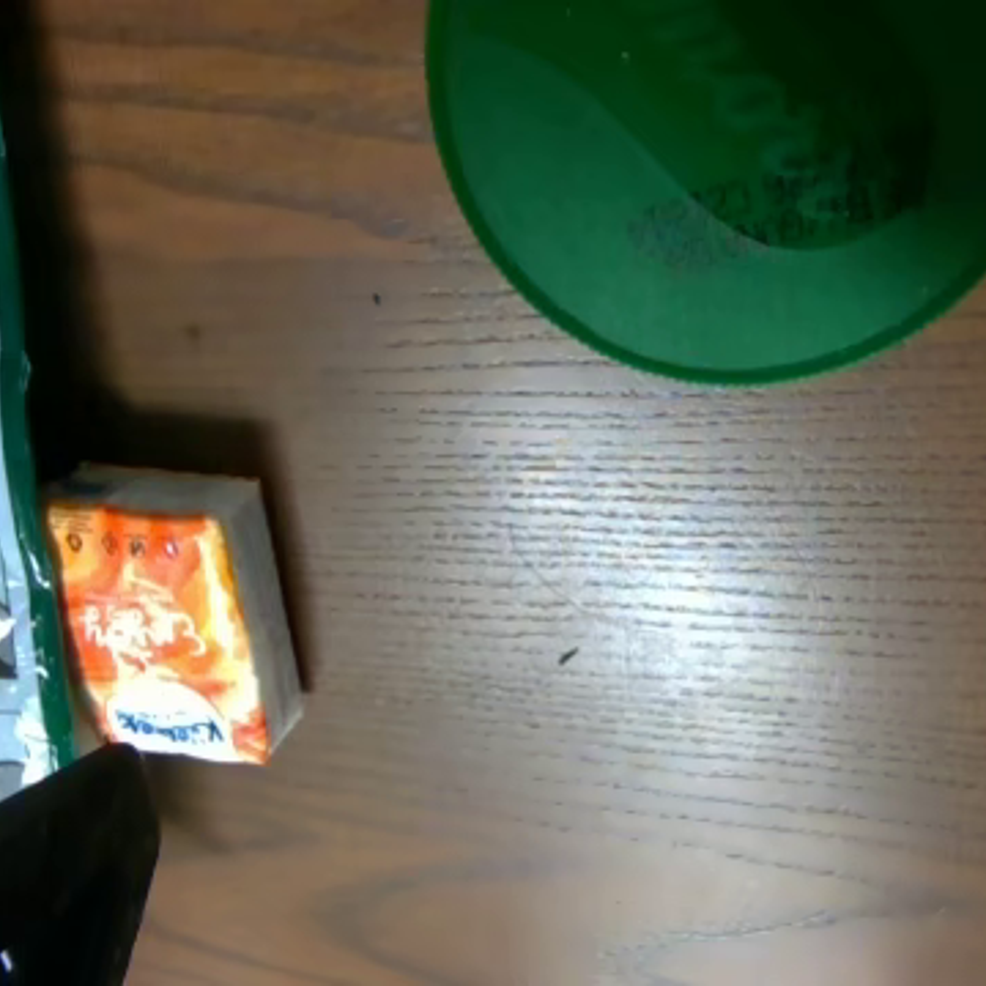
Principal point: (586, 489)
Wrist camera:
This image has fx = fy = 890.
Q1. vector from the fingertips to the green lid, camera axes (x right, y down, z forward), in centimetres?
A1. (1.7, -6.8, -0.3)

